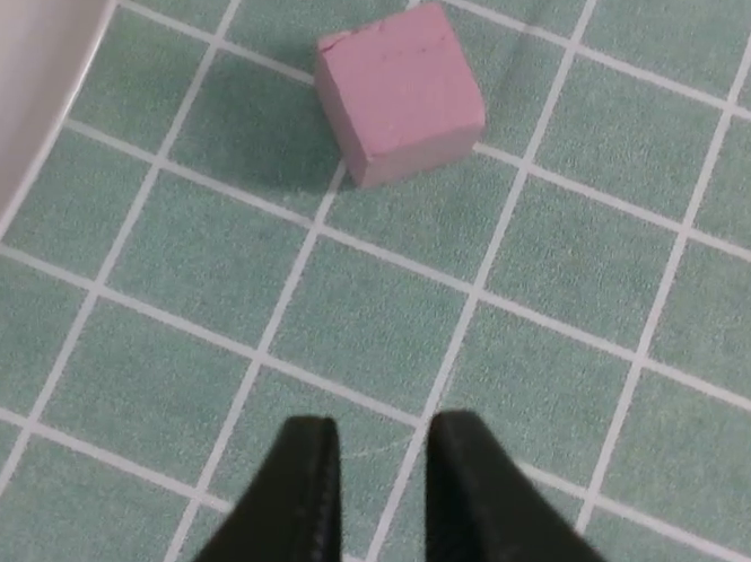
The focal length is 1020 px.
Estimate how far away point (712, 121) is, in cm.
30.7
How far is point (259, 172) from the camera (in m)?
0.298
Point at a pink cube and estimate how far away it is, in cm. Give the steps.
Pixel: (398, 88)
Endpoints: (376, 22), (424, 169)
Size in pixels = √((424 − 376)² + (169 − 22)²) = 155 px
Real size ≈ 4.3 cm
Depth = focal length × real size / size in pixels = 1020 × 4.3 / 155 = 28.3 cm
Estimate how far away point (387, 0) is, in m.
0.311
